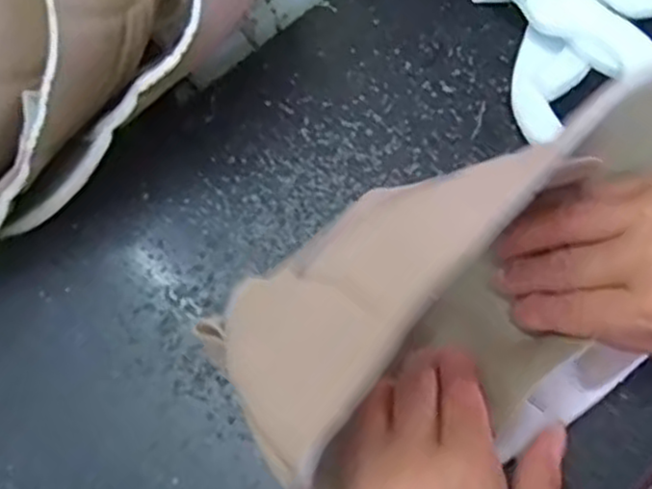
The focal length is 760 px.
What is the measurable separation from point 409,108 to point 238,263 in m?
0.127

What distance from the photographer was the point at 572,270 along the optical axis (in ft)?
0.983

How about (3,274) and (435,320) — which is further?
(3,274)

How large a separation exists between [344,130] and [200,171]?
80 mm

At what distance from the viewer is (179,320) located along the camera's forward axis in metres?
0.374

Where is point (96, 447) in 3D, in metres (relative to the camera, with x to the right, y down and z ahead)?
(-0.103, 0.091, 0.353)

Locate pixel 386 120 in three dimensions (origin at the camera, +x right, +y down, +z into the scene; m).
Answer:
(0.034, -0.068, 0.411)

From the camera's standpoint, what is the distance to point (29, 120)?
352mm

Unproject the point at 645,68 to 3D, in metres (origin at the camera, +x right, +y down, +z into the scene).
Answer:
(0.158, -0.087, 0.360)

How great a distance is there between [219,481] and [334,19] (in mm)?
265

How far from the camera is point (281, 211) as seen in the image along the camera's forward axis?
395 mm

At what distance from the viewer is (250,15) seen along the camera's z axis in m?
0.457

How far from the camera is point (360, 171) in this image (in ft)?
1.309

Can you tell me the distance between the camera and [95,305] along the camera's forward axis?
38.2 cm

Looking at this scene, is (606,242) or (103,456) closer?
(606,242)

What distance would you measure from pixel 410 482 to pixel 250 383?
68 millimetres

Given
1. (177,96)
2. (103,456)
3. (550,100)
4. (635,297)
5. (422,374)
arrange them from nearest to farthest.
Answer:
(635,297) < (422,374) < (103,456) < (550,100) < (177,96)

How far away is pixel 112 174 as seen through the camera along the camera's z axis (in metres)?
0.415

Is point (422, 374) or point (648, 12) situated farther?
point (648, 12)

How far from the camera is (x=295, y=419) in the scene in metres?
0.264

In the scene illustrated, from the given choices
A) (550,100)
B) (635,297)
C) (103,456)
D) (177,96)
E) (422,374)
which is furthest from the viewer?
(177,96)

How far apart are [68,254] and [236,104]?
0.391 ft

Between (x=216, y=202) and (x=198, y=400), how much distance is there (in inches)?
4.11
